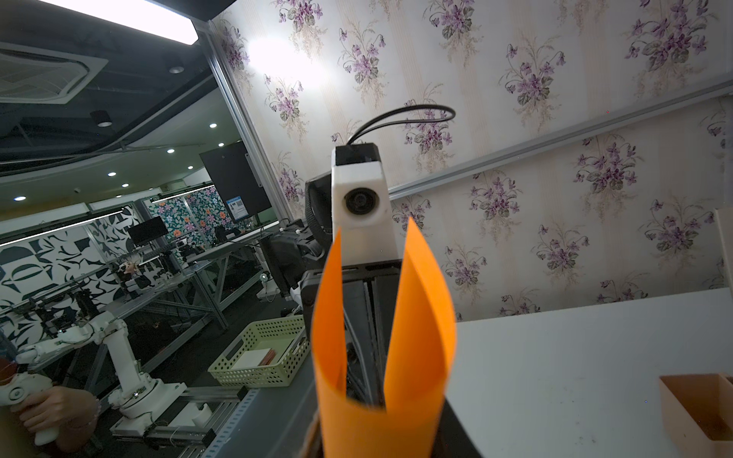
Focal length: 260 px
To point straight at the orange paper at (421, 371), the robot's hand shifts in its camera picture up.
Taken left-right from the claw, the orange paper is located 1.5 centimeters right.
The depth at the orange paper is 7.6 centimeters.
